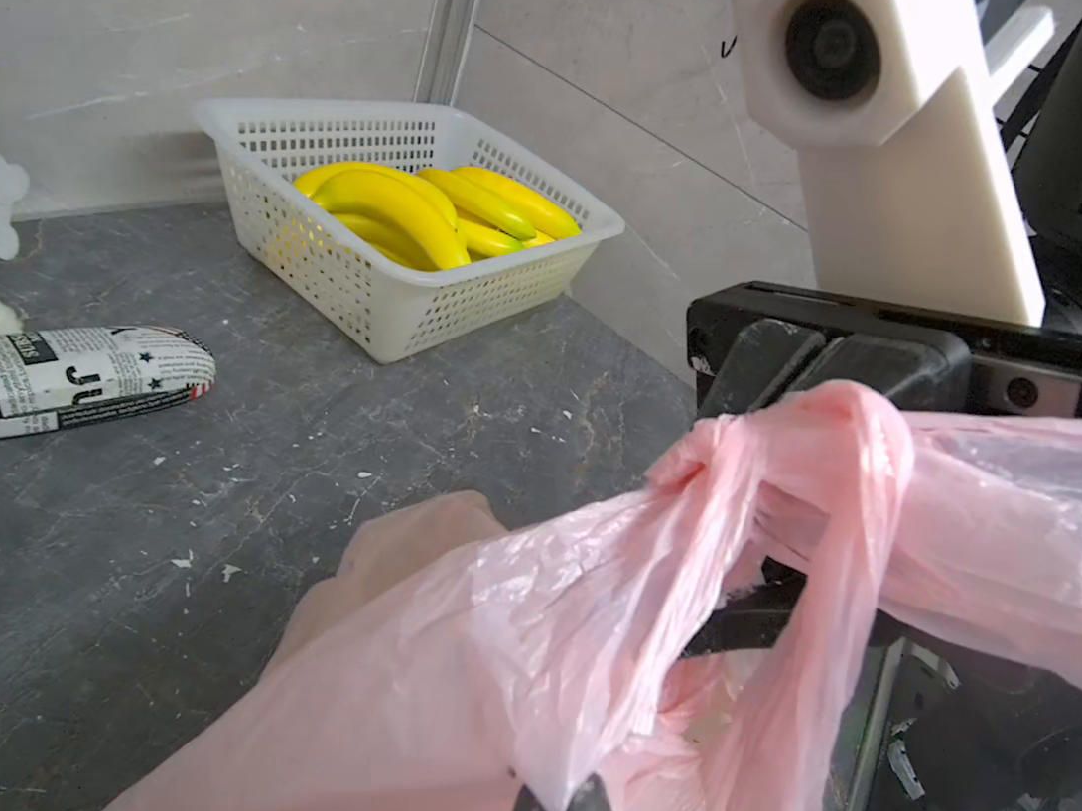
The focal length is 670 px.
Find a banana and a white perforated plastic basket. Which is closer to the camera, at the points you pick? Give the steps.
Banana: pixel (525, 201), depth ≈ 67.7 cm
White perforated plastic basket: pixel (399, 308), depth ≈ 49.8 cm
Depths: 49.8 < 67.7
Closer: white perforated plastic basket
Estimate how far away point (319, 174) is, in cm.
59.5
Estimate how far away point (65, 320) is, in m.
0.460
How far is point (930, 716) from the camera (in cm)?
42.9
